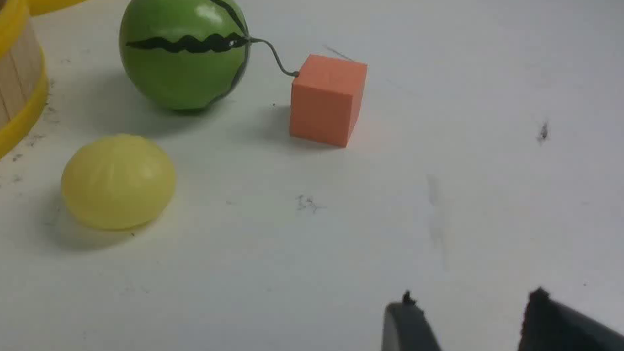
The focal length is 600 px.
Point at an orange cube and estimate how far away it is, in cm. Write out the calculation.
Location: (327, 100)
Endpoints: (318, 142), (333, 57)
Span in pixels = sqrt((333 - 318)^2 + (142 - 57)^2) = 86 px
Physical span ≈ 5.0 cm
Depth = focal length * physical span / span in pixels = 600 * 5.0 / 86 = 34.9 cm
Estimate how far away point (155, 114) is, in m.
0.382
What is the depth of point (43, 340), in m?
0.265
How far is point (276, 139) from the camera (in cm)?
36.0
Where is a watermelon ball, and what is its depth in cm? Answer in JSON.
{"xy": [183, 43], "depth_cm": 33.3}
